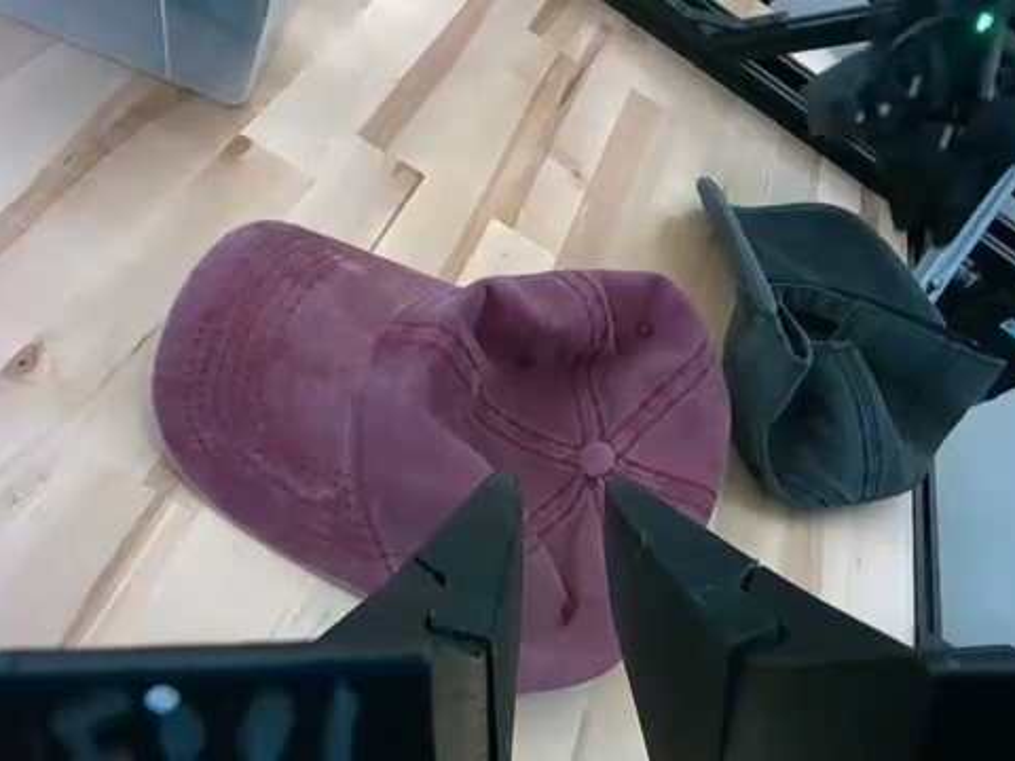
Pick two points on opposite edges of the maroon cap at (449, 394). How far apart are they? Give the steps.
Real size ~ 14.7 cm
Edge pixels: (341, 583), (518, 275)
Apparent size = sqrt((518 - 341)**2 + (583 - 275)**2) = 355 px
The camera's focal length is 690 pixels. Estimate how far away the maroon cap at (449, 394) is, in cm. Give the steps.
Distance from the camera = focal length * real size / apparent size = 690 * 14.7 / 355 = 28.6 cm
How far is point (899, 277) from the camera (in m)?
0.451
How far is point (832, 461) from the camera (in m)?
0.409
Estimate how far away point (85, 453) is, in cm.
25.9
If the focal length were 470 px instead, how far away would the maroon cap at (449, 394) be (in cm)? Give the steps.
Distance from the camera = focal length * real size / apparent size = 470 * 14.7 / 355 = 19.5 cm
